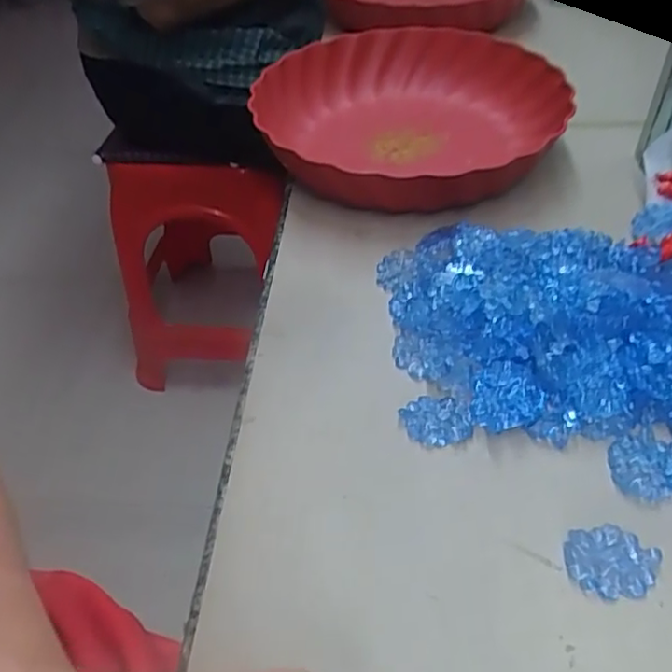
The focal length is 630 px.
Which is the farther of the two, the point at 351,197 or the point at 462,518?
the point at 351,197

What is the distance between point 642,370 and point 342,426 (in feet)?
0.499

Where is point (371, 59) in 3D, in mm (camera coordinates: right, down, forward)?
(31, -240, 548)

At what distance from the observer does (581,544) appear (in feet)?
0.902

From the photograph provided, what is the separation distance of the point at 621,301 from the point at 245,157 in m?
0.730

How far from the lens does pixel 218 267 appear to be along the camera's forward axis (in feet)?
5.057

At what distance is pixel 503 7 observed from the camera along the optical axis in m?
0.605

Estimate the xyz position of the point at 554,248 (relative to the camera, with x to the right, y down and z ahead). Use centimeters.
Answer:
(12.9, -5.1, 37.3)

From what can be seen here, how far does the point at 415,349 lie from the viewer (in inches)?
14.14

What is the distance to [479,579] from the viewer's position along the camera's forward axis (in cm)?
27.2

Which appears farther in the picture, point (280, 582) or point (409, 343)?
point (409, 343)

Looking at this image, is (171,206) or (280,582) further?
(171,206)

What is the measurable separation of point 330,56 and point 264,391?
313mm

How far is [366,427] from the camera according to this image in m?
0.330

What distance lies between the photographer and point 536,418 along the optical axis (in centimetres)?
31.5

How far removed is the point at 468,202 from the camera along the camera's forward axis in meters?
0.440

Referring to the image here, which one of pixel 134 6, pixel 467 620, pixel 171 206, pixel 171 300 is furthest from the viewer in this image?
pixel 171 300

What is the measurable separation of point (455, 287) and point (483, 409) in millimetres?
71

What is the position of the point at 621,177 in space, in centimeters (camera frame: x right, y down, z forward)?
(21.8, -12.1, 48.5)

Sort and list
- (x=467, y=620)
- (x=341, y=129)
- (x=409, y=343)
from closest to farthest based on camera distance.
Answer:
(x=467, y=620), (x=409, y=343), (x=341, y=129)

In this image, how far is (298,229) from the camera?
458 millimetres

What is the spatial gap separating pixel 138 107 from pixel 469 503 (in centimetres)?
80.7

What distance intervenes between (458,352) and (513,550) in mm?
108
